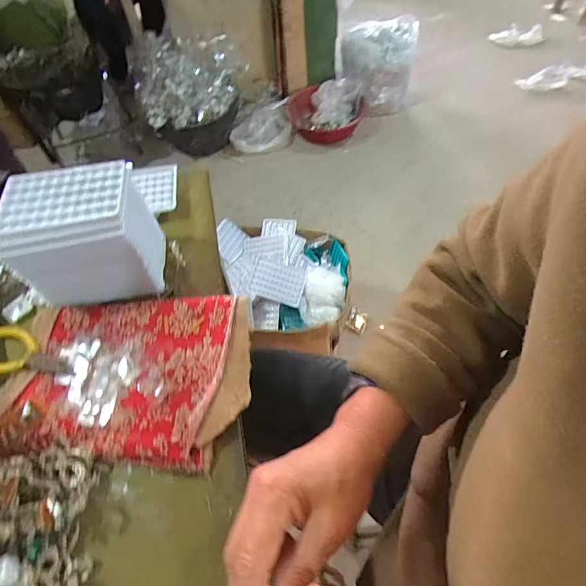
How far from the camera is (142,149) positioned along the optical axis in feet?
6.077

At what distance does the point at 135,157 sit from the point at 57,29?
2.193ft

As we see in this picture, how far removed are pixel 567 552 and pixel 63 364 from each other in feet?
1.364

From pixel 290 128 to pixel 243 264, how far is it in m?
0.975

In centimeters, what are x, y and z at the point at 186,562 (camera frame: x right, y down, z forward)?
(-8.5, 21.4, 31.0)

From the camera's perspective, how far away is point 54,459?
333mm

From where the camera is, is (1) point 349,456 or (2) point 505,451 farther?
(1) point 349,456

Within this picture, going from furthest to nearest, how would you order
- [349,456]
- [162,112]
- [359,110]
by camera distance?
1. [359,110]
2. [162,112]
3. [349,456]

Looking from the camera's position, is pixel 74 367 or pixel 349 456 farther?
pixel 74 367

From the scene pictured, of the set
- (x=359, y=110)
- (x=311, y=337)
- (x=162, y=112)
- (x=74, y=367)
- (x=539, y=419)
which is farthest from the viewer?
(x=359, y=110)

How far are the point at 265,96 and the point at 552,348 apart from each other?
1.909 metres

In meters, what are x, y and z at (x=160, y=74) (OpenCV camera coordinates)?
(-0.489, -0.805, 1.442)

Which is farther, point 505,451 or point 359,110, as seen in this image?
point 359,110

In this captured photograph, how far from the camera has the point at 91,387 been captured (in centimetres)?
38.0

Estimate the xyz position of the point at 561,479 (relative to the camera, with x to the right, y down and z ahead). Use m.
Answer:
(0.116, 0.081, 0.169)

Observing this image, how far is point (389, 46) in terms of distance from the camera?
1.633 m

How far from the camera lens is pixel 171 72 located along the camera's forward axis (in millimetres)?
1457

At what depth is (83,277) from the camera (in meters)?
0.413

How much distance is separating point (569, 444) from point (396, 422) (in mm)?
133

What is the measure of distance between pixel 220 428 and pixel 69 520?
0.130m

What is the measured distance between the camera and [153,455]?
0.344 meters

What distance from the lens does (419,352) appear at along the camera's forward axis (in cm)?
29.9

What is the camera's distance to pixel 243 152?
171.0 cm
